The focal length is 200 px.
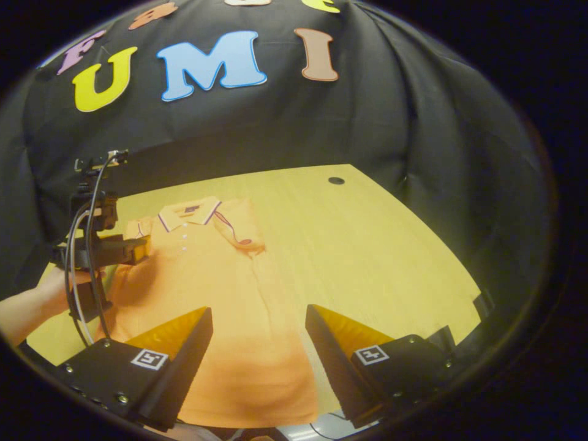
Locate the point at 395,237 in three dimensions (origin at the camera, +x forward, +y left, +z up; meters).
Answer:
(0.404, -0.234, -0.042)

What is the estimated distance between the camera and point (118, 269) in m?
0.267

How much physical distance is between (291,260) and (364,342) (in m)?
0.264

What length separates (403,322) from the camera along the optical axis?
0.241 meters

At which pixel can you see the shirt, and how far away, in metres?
(206, 288), 0.276 metres

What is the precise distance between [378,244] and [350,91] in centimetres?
64.5

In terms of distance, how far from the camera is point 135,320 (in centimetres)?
19.3

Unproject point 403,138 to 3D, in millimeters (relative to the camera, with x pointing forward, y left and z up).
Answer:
(727, -529, 422)

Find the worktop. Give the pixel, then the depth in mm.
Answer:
(378, 245), 385 mm

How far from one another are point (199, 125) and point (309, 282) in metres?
0.607

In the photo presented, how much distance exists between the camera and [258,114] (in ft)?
1.838

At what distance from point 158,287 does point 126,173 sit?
0.549m

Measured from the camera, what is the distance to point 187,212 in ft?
1.480

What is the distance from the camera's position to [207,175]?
0.624 metres

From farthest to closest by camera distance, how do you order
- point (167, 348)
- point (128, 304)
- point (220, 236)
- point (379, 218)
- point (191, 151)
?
point (191, 151), point (379, 218), point (220, 236), point (128, 304), point (167, 348)

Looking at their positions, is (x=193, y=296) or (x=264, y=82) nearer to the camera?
(x=193, y=296)

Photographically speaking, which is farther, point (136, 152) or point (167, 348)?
point (136, 152)

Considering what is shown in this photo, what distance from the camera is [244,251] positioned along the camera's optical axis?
35.0 cm

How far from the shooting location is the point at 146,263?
0.296 metres
